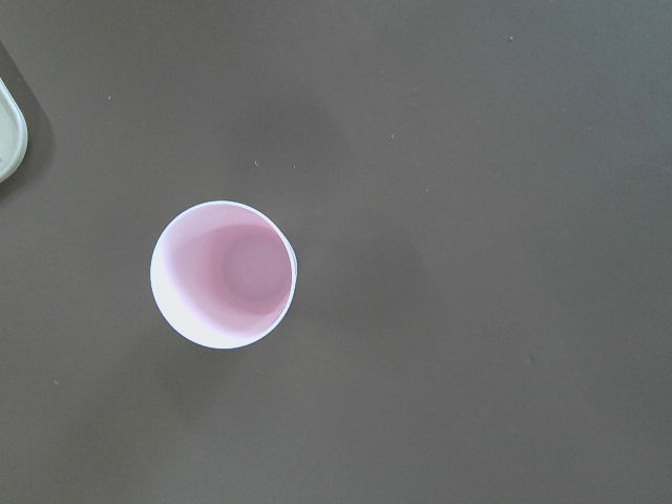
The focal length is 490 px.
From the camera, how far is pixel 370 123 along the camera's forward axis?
0.329 metres

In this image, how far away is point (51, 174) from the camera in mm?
340

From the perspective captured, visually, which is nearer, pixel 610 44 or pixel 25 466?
pixel 610 44

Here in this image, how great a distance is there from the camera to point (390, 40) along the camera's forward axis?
12.89 inches

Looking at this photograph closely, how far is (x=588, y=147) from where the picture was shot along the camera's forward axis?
0.323m

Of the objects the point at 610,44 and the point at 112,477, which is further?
the point at 112,477

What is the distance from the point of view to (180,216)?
10.09 inches

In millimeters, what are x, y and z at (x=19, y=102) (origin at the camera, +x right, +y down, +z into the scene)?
(-222, -107, 340)

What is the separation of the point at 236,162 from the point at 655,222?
0.282 meters

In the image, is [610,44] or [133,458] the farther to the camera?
[133,458]

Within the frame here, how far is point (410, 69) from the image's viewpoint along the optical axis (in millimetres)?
327

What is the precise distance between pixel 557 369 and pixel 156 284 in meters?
0.259

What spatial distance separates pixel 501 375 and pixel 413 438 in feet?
0.241

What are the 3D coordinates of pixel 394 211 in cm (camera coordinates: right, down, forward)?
(3.9, -2.9, 33.0)

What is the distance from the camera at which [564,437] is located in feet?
1.075

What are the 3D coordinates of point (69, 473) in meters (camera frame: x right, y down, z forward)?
(-0.190, 0.155, 0.346)

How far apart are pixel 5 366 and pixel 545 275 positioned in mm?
381

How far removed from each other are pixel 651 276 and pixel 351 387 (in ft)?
0.699

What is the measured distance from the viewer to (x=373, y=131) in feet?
1.080

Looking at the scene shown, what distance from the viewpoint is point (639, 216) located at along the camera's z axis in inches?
12.68

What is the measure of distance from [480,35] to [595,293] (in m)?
0.188
